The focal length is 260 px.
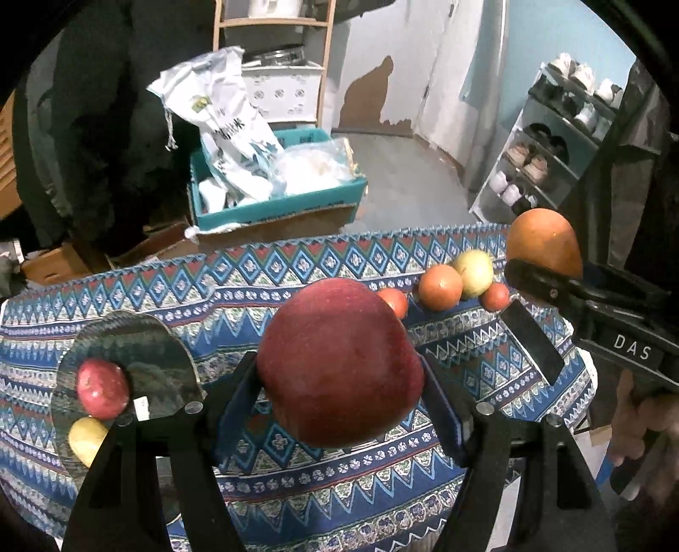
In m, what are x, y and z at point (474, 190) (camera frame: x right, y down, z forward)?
(0.809, -0.569, 1.311)

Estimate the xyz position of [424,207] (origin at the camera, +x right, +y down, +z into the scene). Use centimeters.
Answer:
(40.4, -36.5, 112.6)

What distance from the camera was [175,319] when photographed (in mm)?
281

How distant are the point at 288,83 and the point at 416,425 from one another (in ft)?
2.472

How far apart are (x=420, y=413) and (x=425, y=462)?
2.40 inches

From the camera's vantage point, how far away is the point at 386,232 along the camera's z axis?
0.392 m

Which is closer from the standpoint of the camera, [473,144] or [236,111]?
[236,111]

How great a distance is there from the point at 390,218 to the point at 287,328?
39.86 inches

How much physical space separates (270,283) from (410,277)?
199 mm

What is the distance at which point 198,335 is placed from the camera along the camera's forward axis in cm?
27.2

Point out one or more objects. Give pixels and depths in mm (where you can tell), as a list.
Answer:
- yellow fruit (87, 440)
- patterned tablecloth (297, 476): 196 mm
- large red apple (338, 361): 79 mm
- small red apple (102, 387)
- pale yellow apple (474, 274): 338 mm
- silvery plate (140, 340): 256 mm

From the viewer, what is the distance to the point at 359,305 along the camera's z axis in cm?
9.1

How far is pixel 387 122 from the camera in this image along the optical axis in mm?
1518

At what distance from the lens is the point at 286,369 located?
0.274 feet

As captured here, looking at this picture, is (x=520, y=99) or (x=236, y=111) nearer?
(x=236, y=111)

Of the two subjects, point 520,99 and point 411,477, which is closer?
point 411,477

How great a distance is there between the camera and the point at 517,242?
0.430 ft

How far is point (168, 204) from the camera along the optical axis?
629 mm
